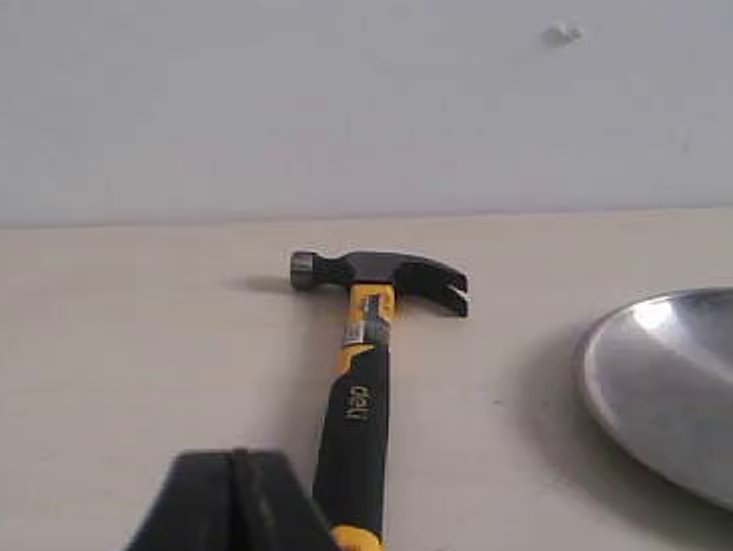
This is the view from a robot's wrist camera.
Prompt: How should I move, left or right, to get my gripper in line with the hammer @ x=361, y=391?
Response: Right.

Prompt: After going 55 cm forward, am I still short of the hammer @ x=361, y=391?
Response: No.

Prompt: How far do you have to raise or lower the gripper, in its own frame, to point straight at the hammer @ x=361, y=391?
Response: Down by 14.5 cm.

